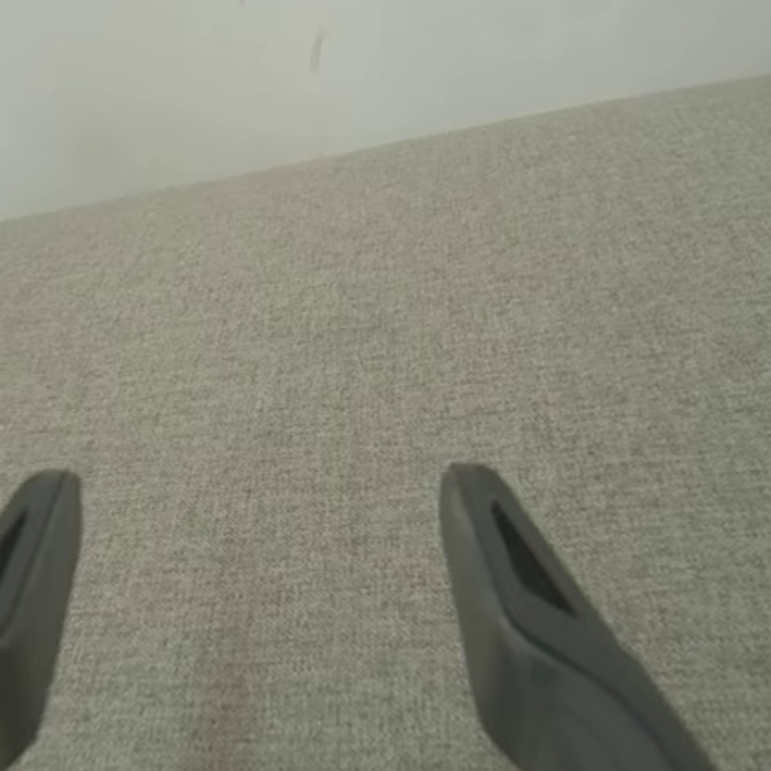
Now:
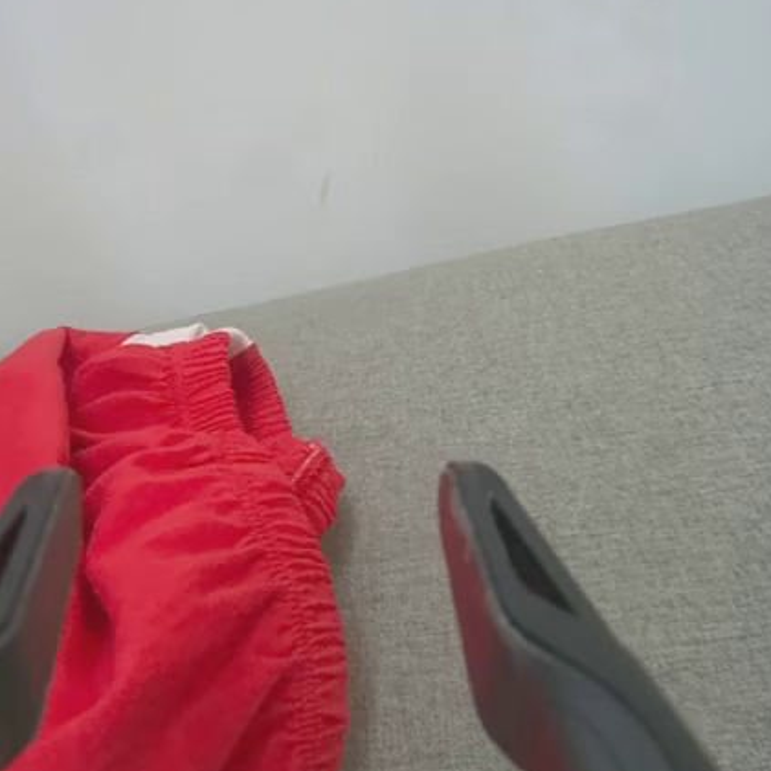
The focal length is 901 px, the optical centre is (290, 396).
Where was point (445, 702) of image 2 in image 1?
[448, 687]
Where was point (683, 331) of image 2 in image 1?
[757, 208]
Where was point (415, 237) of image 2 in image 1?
[418, 109]
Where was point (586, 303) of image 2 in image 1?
[630, 174]
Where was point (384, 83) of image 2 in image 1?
out of view
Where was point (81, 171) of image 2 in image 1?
[34, 20]
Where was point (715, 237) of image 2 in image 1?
out of view
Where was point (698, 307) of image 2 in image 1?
out of view
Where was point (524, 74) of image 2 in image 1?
out of view
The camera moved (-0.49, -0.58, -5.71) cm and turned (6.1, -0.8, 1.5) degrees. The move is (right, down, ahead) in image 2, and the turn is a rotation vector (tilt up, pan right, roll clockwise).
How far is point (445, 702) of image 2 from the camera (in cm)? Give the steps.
Match in image 1: (448, 687)
Lens distortion: small
With the camera's turn undone = (448, 687) rotated by (-6.1, 0.8, -1.5) degrees = (477, 793)
Shift in y = 793 - 702 = 91 px
Pixels from centre = 793 - 396 = 397 px
Depth = (focal length * move down - pixels from centre * move ahead) / shift = (901 * (-0.58) - 397 * (-5.71)) / 91 = (-522.58 - (-2266.87)) / 91 = 1744.29 / 91 = 19.2 cm
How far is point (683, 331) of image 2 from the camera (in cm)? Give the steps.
Match in image 1: (757, 208)
Lens distortion: small
With the camera's turn undone = (757, 208) rotated by (-6.1, 0.8, -1.5) degrees = (761, 293)
Shift in x = 761 - 683 = 78 px
Pixels from centre = 761 - 290 = 471 px
Depth = (focal length * move right - pixels from centre * move ahead) / shift = (901 * (-0.49) - 471 * (-5.71)) / 78 = (-441.49 - (-2689.41)) / 78 = 2247.92 / 78 = 28.8 cm
